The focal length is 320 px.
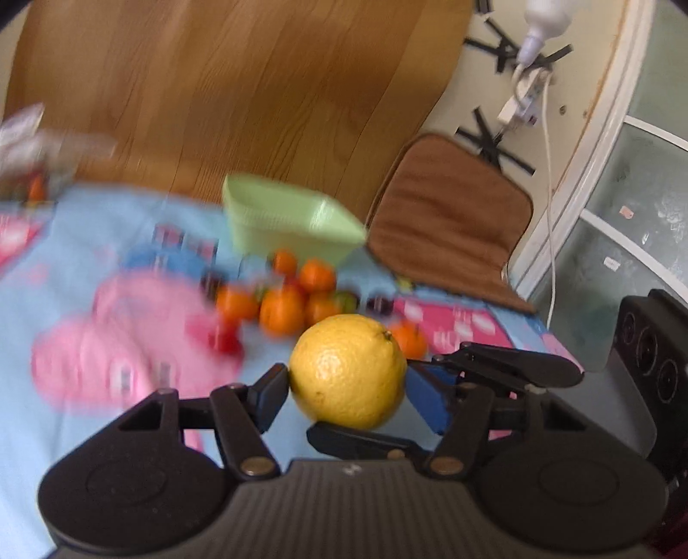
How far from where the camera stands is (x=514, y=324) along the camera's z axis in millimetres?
482

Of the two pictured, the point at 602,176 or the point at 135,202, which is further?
the point at 602,176

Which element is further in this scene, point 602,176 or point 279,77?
point 602,176

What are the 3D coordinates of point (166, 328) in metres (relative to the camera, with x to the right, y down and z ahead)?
(-0.137, 0.024, 0.208)

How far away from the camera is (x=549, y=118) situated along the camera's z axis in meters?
0.52

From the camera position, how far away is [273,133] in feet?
1.42

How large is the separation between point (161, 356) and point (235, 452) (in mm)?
160

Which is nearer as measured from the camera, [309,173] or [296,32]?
[296,32]

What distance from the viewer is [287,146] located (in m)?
0.46

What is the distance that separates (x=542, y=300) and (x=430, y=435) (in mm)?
618

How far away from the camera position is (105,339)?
170 mm

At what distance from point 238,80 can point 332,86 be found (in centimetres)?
13.9

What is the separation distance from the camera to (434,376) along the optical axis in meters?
0.12

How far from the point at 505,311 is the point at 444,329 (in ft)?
0.70

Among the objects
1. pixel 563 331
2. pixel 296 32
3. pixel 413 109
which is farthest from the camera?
pixel 563 331

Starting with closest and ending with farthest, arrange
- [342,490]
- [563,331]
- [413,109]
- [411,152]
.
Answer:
[342,490] < [413,109] < [411,152] < [563,331]

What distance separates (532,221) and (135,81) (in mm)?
852

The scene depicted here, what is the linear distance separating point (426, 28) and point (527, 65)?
0.558ft

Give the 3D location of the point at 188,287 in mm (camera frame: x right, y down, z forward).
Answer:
(-142, -6, 254)

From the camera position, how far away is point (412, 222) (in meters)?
0.57

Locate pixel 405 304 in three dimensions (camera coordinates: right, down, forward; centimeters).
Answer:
(6.5, 1.1, 38.9)

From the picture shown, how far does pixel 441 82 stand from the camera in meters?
0.41

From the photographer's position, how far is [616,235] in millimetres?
498
